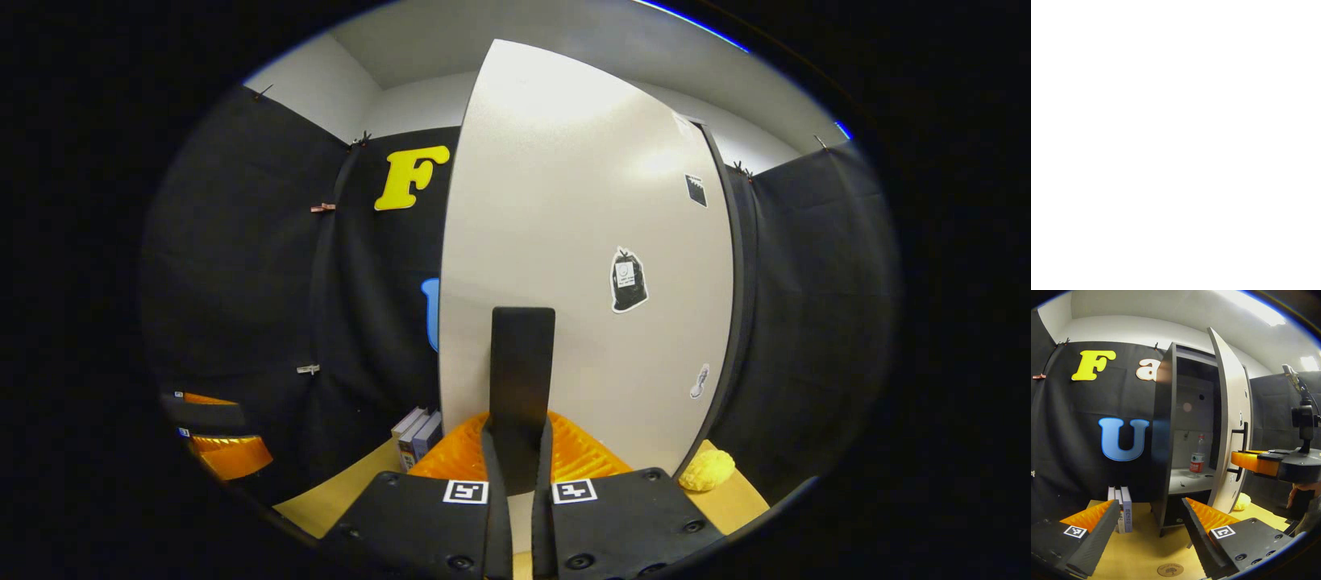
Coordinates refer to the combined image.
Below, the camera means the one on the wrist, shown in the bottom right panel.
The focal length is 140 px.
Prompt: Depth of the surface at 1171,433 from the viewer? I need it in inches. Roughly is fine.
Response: I'd estimate 17 inches.

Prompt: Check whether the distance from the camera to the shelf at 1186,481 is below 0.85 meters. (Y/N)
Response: Y

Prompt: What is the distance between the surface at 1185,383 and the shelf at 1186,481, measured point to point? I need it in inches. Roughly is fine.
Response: About 24 inches apart.

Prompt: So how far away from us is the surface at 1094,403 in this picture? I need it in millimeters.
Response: Roughly 700 millimeters.

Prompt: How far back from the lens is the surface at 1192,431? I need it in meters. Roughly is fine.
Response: Roughly 0.77 meters from the viewpoint.

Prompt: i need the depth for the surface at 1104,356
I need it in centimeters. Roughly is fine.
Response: 71 centimeters, roughly.

